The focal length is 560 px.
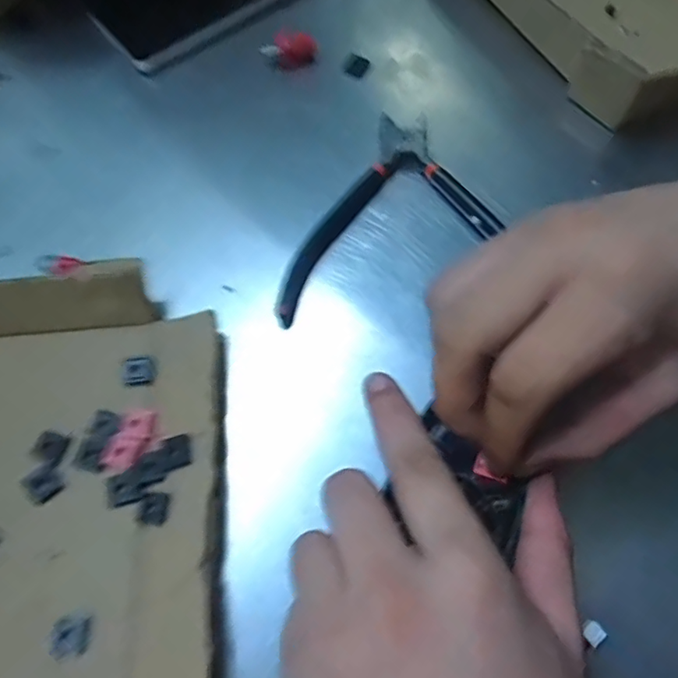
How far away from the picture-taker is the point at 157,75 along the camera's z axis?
35.8cm

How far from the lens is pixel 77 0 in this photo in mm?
364

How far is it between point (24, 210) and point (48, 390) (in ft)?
0.35

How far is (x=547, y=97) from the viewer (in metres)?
0.35

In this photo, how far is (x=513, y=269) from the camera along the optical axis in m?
0.18

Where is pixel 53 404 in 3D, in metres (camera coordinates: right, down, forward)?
(-0.156, 0.036, 0.305)

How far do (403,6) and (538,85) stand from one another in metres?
0.13

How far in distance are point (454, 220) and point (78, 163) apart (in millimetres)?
229

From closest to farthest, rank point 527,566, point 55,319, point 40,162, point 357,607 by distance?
point 357,607 < point 527,566 < point 55,319 < point 40,162

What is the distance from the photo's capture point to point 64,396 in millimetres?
309

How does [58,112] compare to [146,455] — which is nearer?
[146,455]

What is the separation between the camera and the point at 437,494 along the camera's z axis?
18.5 cm

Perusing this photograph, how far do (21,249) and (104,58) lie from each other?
0.15m

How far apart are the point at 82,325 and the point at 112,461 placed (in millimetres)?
71

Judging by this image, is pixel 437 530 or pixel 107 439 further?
pixel 107 439

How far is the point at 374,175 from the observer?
307 mm

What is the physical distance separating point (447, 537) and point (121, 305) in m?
0.19

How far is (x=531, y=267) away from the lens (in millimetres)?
179

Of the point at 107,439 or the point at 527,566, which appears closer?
the point at 527,566

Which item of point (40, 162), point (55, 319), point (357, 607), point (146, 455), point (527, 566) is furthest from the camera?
point (40, 162)

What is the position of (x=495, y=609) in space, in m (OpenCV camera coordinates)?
(0.044, 0.077, 0.158)

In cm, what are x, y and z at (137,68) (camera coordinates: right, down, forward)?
(-12.9, -17.4, 35.8)

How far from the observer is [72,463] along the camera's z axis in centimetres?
24.8
